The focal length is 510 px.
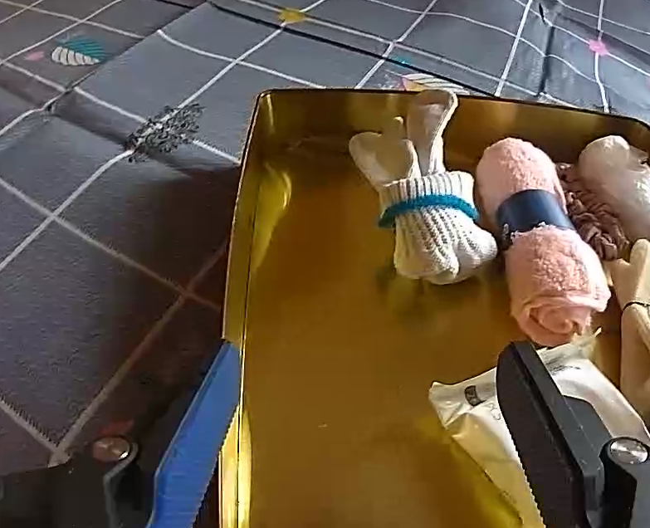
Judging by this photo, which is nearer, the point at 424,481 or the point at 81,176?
the point at 424,481

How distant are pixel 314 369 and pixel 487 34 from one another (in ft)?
1.321

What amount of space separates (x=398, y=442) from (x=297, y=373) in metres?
0.055

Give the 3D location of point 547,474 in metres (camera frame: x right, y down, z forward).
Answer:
(0.040, 0.040, 0.082)

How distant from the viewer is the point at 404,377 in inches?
9.15

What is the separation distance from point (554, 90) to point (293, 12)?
0.868 feet

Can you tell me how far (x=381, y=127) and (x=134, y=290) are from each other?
180 millimetres

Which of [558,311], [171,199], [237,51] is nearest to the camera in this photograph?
[558,311]

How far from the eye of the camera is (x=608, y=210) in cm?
27.8

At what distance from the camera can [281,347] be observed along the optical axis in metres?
0.240

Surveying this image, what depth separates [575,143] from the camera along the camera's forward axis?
1.042ft

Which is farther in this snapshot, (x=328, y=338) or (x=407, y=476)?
(x=328, y=338)

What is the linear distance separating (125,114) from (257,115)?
0.128 metres

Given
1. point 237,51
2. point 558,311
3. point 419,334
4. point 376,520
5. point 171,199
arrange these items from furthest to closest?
point 237,51 > point 171,199 > point 419,334 > point 558,311 > point 376,520

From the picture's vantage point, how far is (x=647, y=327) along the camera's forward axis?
216 mm

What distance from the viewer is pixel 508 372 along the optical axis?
0.109 metres

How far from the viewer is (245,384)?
22.5 centimetres

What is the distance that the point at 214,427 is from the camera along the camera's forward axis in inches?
4.01

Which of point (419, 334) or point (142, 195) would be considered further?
point (142, 195)

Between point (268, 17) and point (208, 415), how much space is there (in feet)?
1.446

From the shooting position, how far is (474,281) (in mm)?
269

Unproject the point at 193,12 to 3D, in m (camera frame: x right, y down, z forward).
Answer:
(-0.133, -0.242, 0.445)

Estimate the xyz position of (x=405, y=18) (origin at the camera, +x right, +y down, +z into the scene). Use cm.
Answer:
(8.1, -25.2, 47.8)
